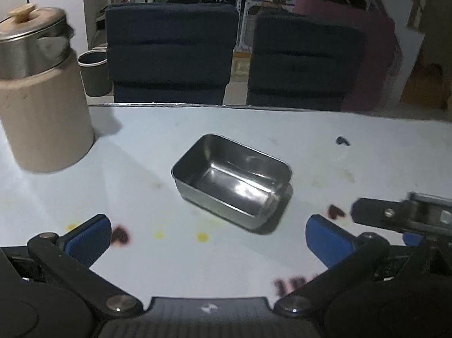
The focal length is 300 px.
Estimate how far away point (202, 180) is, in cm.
39.7
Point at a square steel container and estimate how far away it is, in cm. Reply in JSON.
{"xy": [232, 180], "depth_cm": 40.0}
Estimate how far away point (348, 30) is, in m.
0.773
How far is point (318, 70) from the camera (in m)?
0.858
